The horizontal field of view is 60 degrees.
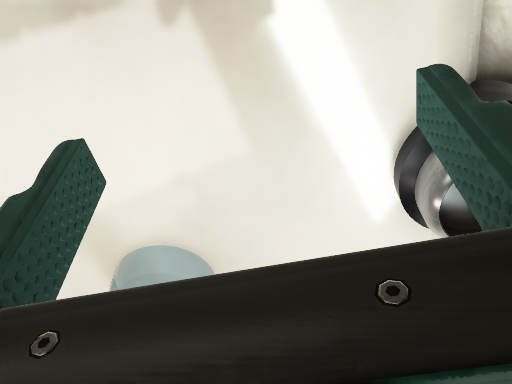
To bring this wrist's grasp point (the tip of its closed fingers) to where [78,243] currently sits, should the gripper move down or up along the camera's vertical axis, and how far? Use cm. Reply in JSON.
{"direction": "down", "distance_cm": 3.7}

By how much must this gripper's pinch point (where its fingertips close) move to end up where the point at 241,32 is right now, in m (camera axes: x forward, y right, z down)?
(0.073, -0.005, -0.060)

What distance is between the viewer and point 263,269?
0.221 ft

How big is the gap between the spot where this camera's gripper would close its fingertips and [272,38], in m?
0.095

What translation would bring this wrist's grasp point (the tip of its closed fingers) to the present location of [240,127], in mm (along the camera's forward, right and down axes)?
(106, -7, -16)

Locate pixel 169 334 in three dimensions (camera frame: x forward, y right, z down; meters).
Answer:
(0.062, -0.012, 0.020)

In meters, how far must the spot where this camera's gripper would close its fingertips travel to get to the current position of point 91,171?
0.056

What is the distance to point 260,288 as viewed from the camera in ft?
0.212

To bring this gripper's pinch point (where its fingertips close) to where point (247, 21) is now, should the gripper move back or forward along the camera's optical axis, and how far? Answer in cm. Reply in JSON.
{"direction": "forward", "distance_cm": 7.0}

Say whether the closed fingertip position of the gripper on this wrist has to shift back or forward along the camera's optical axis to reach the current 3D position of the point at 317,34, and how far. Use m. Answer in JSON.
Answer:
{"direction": "forward", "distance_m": 0.075}

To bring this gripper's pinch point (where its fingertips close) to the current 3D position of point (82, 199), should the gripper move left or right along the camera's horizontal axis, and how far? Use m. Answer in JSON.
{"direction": "left", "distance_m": 0.053}

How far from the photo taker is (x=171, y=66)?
235 millimetres

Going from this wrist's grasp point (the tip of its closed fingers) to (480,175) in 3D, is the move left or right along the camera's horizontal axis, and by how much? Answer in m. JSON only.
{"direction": "right", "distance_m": 0.054}

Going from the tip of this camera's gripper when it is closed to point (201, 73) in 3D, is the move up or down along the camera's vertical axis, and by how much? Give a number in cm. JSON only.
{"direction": "up", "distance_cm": 4.2}

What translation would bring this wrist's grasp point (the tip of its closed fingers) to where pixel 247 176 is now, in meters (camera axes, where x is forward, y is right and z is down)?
(0.127, -0.003, 0.011)

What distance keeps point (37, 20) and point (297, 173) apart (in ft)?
0.536

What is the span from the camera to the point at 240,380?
0.054 metres

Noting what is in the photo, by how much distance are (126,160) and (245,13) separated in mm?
113

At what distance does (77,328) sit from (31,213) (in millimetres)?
65

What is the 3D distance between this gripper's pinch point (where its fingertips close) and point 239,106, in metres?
0.102
